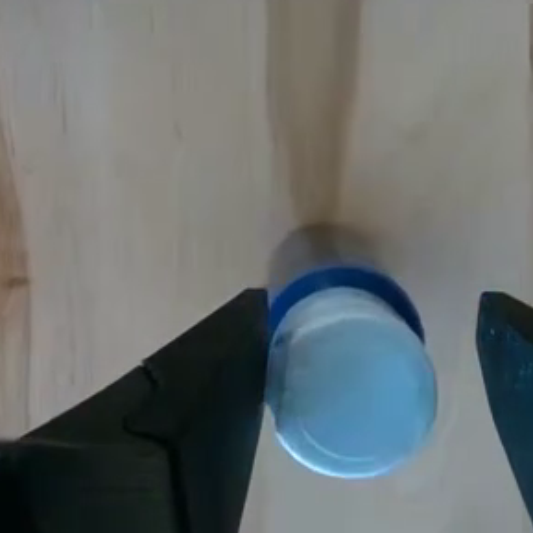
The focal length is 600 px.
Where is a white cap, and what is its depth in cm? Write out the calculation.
Location: (355, 393)
Endpoints: (352, 290), (352, 476)
Size in pixels = 476 - 290 = 186 px
Real size ≈ 3.0 cm
Distance = focal length · real size / size in pixels = 600 · 3.0 / 186 = 9.7 cm
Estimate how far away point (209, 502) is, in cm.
6.9
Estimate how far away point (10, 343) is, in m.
0.192
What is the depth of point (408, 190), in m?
0.191
